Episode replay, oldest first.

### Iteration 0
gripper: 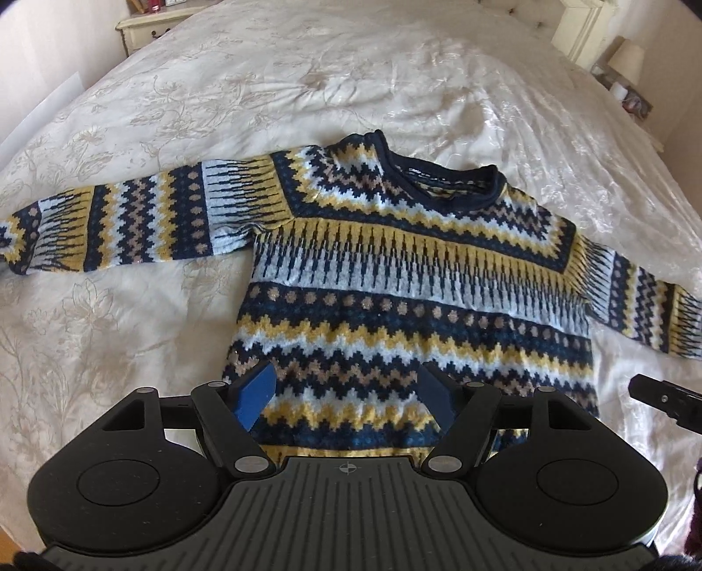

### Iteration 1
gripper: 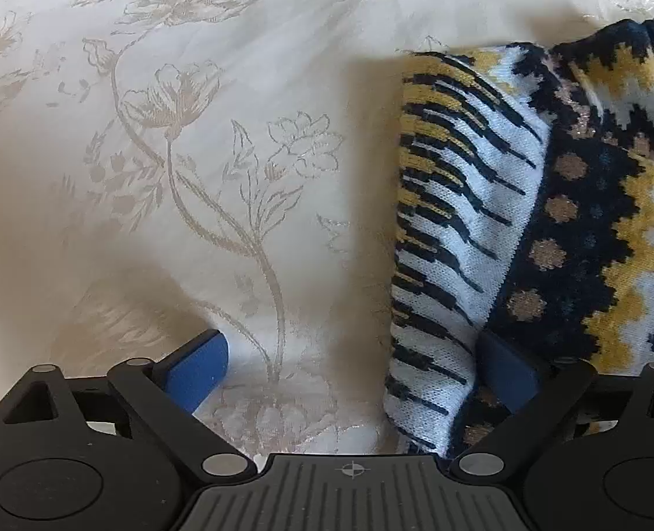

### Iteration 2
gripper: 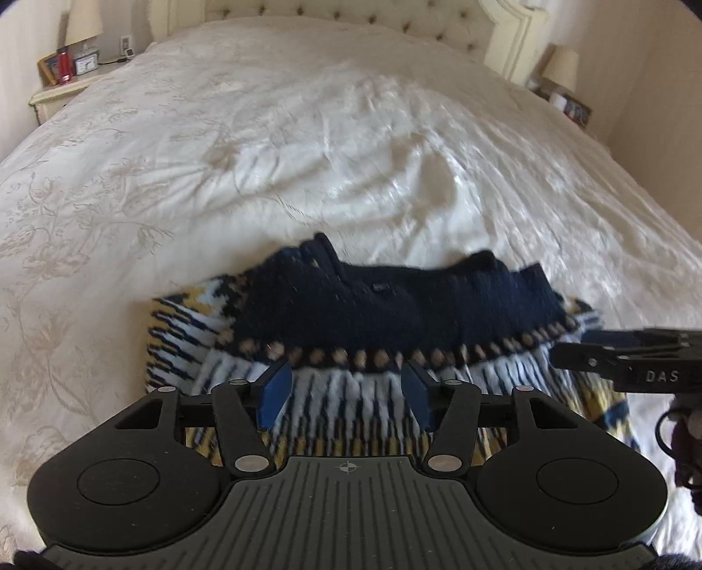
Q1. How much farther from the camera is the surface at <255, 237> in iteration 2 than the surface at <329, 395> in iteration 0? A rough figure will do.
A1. 4 centimetres

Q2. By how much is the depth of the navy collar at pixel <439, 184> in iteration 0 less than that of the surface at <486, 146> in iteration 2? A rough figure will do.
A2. 18 centimetres

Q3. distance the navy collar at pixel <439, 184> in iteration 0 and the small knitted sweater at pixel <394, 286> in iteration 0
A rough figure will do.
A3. 18 centimetres

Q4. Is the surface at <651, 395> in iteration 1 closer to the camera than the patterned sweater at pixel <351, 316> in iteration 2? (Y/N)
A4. Y

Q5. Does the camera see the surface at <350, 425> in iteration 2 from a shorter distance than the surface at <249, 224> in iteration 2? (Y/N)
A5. Y

